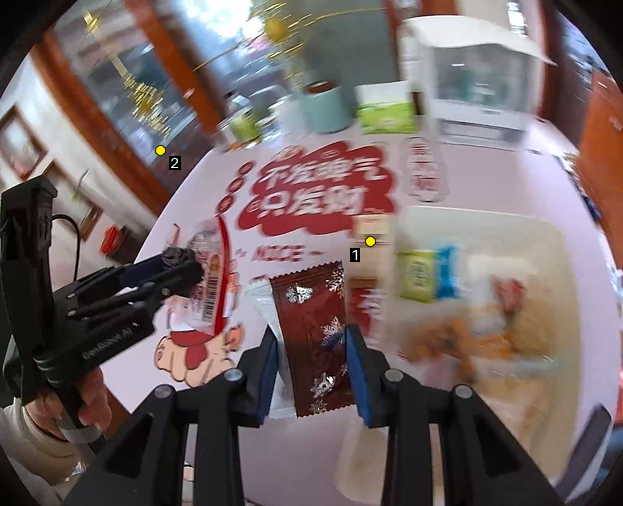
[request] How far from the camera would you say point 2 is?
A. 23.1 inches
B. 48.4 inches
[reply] B. 48.4 inches
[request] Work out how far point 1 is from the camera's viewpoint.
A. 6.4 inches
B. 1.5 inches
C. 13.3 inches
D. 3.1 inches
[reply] C. 13.3 inches
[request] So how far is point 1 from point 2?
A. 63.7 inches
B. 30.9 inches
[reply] A. 63.7 inches
